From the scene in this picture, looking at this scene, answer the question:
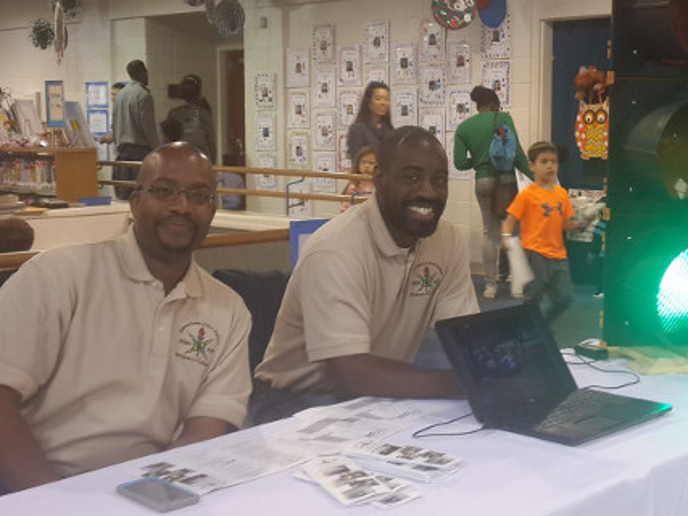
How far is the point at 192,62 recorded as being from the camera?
1306 cm

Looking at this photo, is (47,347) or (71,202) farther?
(71,202)

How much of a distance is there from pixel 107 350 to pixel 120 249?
9.0 inches

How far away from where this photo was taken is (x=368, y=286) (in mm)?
2644

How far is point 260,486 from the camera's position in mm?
1779

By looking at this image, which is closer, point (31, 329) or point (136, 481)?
point (136, 481)

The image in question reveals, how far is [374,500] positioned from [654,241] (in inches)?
37.5

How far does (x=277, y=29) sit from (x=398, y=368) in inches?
358

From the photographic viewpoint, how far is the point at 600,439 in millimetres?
2001

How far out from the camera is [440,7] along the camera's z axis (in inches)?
353

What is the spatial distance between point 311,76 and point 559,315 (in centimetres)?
492

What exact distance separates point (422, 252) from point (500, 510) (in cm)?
116

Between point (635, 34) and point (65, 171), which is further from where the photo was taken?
point (65, 171)

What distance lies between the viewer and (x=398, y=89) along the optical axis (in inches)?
396

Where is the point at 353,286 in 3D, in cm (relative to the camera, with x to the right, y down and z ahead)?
(2, 7, 256)

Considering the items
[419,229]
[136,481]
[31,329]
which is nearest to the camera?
[136,481]

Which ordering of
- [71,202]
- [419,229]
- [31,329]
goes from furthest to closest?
[71,202] → [419,229] → [31,329]

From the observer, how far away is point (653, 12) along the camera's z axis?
2218mm

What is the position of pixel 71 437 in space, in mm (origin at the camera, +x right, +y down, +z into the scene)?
(-549, 363, 2279)

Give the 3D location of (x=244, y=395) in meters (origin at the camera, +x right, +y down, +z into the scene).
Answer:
(-0.22, 0.30, 2.45)

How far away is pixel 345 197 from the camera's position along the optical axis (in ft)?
22.9

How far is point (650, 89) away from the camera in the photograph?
2.30 meters

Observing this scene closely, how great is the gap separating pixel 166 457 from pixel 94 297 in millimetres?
501
